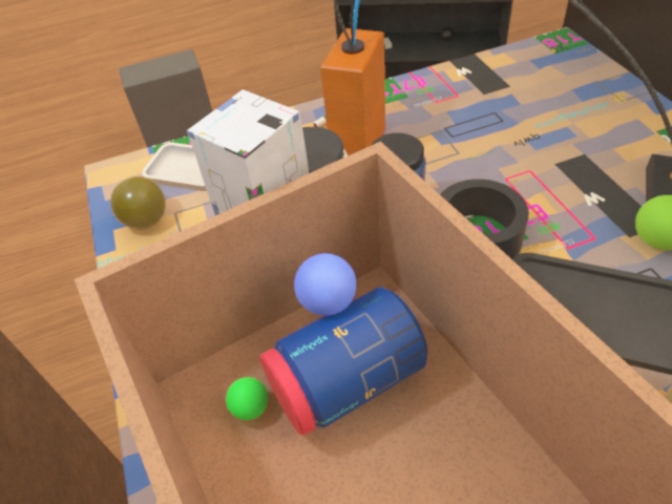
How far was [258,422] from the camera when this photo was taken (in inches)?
21.99

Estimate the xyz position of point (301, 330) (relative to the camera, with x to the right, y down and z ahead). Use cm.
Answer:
(-3.1, 7.1, 53.1)

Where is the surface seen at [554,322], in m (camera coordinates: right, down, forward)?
(0.157, 0.051, 0.416)

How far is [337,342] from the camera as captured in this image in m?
0.507

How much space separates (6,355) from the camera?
101.5 centimetres

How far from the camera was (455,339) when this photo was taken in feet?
1.908

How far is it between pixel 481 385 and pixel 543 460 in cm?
8.6

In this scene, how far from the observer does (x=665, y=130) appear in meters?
0.799

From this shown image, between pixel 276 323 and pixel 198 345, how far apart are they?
8.7 centimetres

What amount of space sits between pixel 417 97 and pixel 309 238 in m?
0.420

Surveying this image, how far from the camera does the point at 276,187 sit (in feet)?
1.802

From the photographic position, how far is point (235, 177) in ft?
1.725

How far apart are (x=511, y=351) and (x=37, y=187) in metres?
2.298

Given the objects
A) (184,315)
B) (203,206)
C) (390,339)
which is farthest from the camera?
(203,206)

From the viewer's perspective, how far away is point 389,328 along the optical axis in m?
0.516

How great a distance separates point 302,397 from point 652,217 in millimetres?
430

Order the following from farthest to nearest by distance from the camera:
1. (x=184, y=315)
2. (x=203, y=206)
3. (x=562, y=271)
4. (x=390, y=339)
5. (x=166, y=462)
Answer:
(x=203, y=206) > (x=562, y=271) > (x=184, y=315) > (x=390, y=339) > (x=166, y=462)

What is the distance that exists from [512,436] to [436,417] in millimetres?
70

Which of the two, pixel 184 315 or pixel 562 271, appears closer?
pixel 184 315

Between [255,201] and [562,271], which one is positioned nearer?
[255,201]

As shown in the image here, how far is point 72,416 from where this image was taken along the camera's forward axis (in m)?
1.240

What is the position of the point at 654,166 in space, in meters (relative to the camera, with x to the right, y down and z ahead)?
(0.392, -0.105, 0.715)
